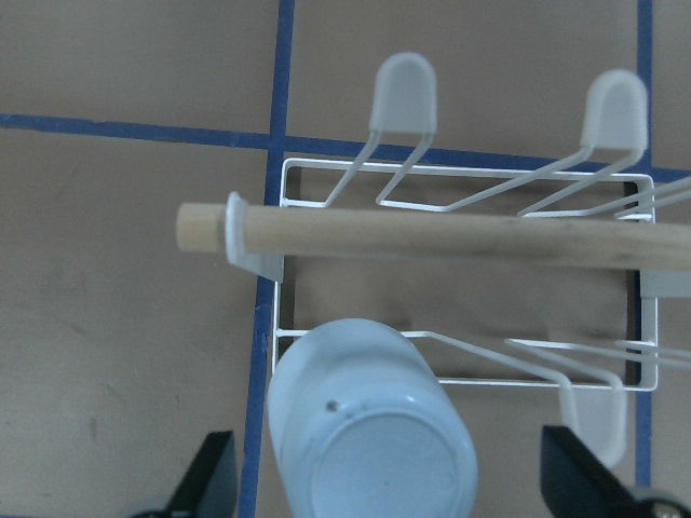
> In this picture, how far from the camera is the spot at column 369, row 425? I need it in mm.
146 mm
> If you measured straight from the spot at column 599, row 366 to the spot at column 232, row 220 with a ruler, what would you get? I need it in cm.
26.7 cm
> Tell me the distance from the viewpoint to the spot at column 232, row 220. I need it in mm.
130 mm
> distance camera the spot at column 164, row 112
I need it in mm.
313 mm
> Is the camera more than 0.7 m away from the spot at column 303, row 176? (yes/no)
No
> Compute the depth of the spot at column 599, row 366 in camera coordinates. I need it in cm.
30.8 cm
